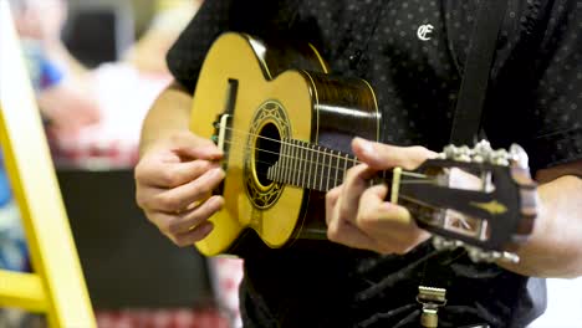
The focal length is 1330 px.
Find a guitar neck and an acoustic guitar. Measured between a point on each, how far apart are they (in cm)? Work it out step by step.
Guitar neck: at (314, 167), depth ≈ 129.2 cm
Acoustic guitar: at (315, 154), depth ≈ 128.5 cm
Offset across the image ≈ 1.2 cm
Depth offset = 129.2 − 128.5 = 0.7 cm
Straight-line distance = √(offset across the image² + depth offset²) = √(1.2² + 0.7²) = 1.4 cm
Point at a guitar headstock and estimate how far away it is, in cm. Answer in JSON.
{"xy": [475, 200], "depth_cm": 105.5}
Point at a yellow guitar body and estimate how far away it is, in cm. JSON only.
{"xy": [253, 128], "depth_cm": 145.3}
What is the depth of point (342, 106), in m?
1.32
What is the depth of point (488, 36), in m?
1.26
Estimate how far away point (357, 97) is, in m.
1.33
